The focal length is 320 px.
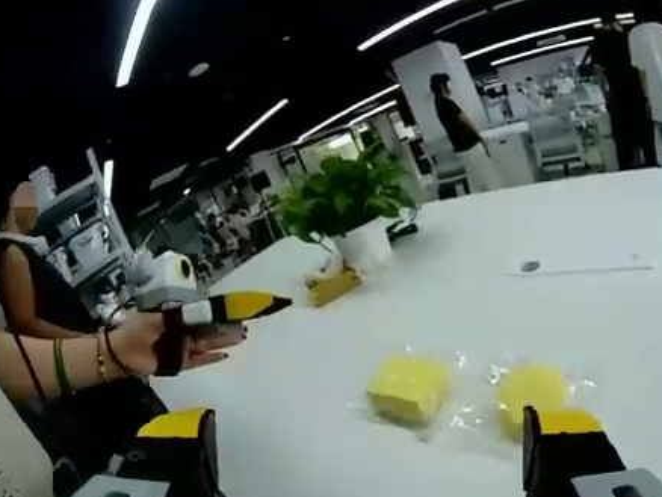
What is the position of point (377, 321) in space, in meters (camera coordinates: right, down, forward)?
(0.091, 0.145, 0.620)

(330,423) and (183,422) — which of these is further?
(330,423)

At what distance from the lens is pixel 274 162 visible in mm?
5848

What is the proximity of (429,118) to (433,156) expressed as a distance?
6.976 feet

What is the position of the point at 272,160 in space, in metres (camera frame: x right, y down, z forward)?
(-1.127, -1.670, 5.868)

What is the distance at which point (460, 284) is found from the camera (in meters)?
0.59

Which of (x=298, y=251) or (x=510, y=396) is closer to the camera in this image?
(x=510, y=396)

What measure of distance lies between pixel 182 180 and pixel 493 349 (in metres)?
6.14

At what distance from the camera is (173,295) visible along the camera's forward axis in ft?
1.11

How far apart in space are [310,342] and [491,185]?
9.261 feet

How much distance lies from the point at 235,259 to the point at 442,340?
573.2 cm

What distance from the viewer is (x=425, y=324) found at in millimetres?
532

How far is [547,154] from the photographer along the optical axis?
2.52m

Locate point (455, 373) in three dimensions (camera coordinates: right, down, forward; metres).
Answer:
(0.167, 0.170, 0.385)

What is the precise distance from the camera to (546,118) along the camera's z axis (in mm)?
2436

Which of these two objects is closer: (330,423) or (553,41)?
(330,423)

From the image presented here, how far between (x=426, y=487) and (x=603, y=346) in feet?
0.91

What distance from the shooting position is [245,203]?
5.88 meters

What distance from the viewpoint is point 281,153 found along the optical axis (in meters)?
5.84

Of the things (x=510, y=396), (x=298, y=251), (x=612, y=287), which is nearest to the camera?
(x=510, y=396)

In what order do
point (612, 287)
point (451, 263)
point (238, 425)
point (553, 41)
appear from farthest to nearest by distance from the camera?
point (553, 41) > point (451, 263) > point (238, 425) > point (612, 287)

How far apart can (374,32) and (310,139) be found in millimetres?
2488

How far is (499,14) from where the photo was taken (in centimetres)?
395.8
